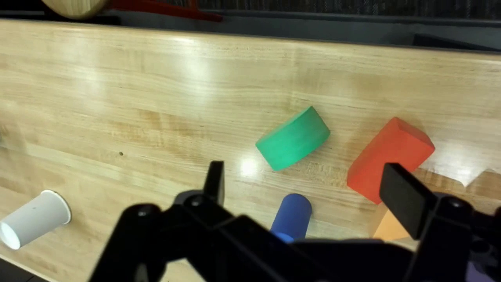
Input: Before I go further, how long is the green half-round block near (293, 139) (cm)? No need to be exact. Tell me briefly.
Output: I'd say 8 centimetres.
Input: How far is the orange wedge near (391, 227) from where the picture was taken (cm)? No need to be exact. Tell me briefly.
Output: Around 28 centimetres.
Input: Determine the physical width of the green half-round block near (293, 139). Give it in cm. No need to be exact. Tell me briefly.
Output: It measures about 4 centimetres.
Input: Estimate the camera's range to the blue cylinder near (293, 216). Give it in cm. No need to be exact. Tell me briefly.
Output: It's about 32 centimetres away.
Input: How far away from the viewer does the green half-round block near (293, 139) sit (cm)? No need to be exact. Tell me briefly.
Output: Roughly 29 centimetres from the viewpoint.
